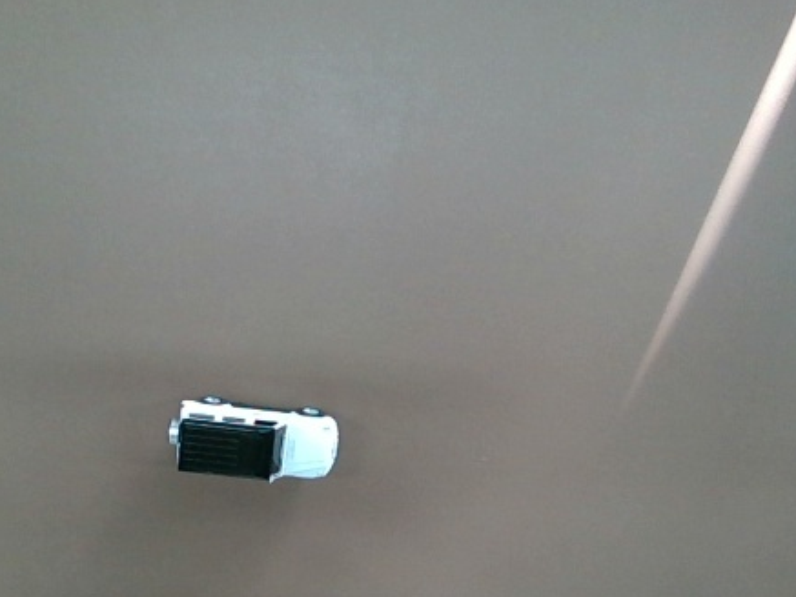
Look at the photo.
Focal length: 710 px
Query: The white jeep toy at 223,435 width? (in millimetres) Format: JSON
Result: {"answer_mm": 54}
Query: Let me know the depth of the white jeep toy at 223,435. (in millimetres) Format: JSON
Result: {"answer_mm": 535}
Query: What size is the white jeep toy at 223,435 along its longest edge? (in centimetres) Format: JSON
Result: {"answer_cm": 13.1}
